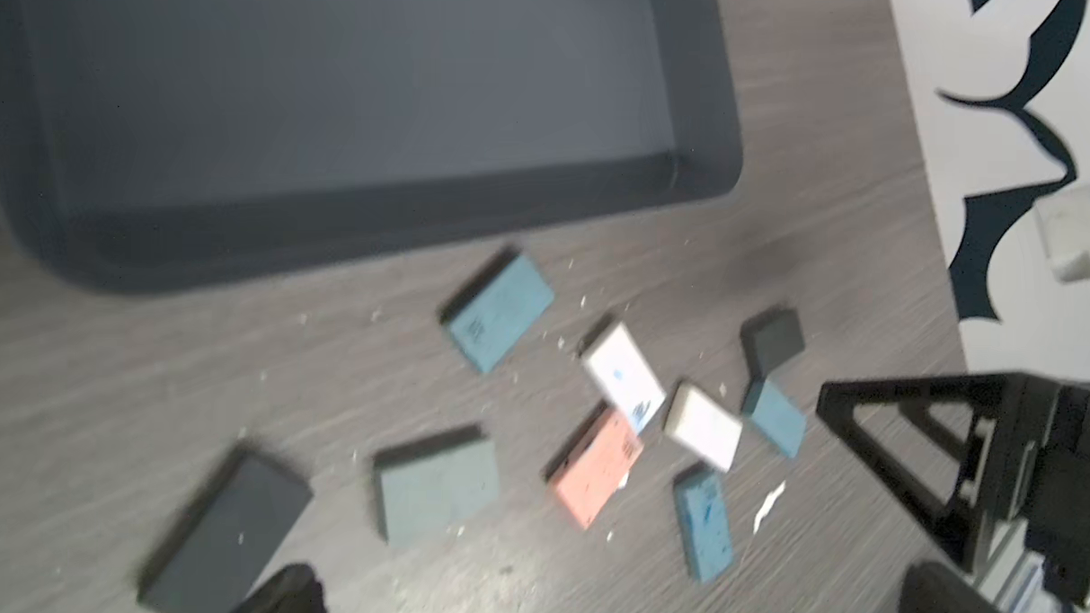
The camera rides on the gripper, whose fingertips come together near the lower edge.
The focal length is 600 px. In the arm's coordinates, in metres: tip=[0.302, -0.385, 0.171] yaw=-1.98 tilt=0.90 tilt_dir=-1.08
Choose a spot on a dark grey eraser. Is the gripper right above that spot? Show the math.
Dark grey eraser: at (204, 579)
Where the gripper would land: (331, 483)
Offset right in the image ≈ -0.037 m
Offset up in the image ≈ -0.023 m
Image right, in the arm's axes = (cos(yaw), sin(yaw)) = (cos(-1.98), sin(-1.98)) = (-0.398, -0.917)
Image up, in the arm's axes = (-sin(yaw), cos(yaw)) = (0.917, -0.398)
Move = offset right × image right + offset up × image up = -0.037 × (-0.398, -0.917) + (-0.023) × (0.917, -0.398) = (-0.006, 0.043) m
New position = tip + move = (0.302, -0.385) + (-0.006, 0.043) = (0.296, -0.342) m
Length of the move = √((-0.006)² + 0.043²) = 0.043 m
Lined up (within 0.02 m)? 0.043 ≥ 0.02, so no
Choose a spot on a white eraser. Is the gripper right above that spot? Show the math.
White eraser: at (702, 425)
Where the gripper would land: (331, 483)
Offset right in the image ≈ 0.181 m
Offset up in the image ≈ 0.012 m
Image right, in the arm's axes = (cos(yaw), sin(yaw)) = (cos(-1.98), sin(-1.98)) = (-0.398, -0.917)
Image up, in the arm's axes = (-sin(yaw), cos(yaw)) = (0.917, -0.398)
Move = offset right × image right + offset up × image up = 0.181 × (-0.398, -0.917) + 0.012 × (0.917, -0.398) = (-0.061, -0.171) m
New position = tip + move = (0.302, -0.385) + (-0.061, -0.171) = (0.241, -0.556) m
Length of the move = √((-0.061)² + (-0.171)²) = 0.182 m
Lined up (within 0.02 m)? 0.182 ≥ 0.02, so no
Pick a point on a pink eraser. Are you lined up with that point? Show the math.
Pink eraser: at (599, 463)
Where the gripper would land: (331, 483)
Offset right in the image ≈ 0.114 m
Offset up in the image ≈ -0.001 m
Image right, in the arm's axes = (cos(yaw), sin(yaw)) = (cos(-1.98), sin(-1.98)) = (-0.398, -0.917)
Image up, in the arm's axes = (-sin(yaw), cos(yaw)) = (0.917, -0.398)
Move = offset right × image right + offset up × image up = 0.114 × (-0.398, -0.917) + (-0.001) × (0.917, -0.398) = (-0.046, -0.104) m
New position = tip + move = (0.302, -0.385) + (-0.046, -0.104) = (0.256, -0.489) m
Length of the move = √((-0.046)² + (-0.104)²) = 0.114 m
Lined up (within 0.02 m)? 0.114 ≥ 0.02, so no
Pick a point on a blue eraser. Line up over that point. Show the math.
Blue eraser: at (509, 301)
Where the gripper would land: (331, 483)
Offset right in the image ≈ 0.063 m
Offset up in the image ≈ 0.064 m
Image right, in the arm's axes = (cos(yaw), sin(yaw)) = (cos(-1.98), sin(-1.98)) = (-0.398, -0.917)
Image up, in the arm's axes = (-sin(yaw), cos(yaw)) = (0.917, -0.398)
Move = offset right × image right + offset up × image up = 0.063 × (-0.398, -0.917) + 0.064 × (0.917, -0.398) = (0.034, -0.083) m
New position = tip + move = (0.302, -0.385) + (0.034, -0.083) = (0.336, -0.468) m
Length of the move = √(0.034² + (-0.083)²) = 0.090 m
Lined up before the move (within 0.02 m)? 0.090 ≥ 0.02, so no
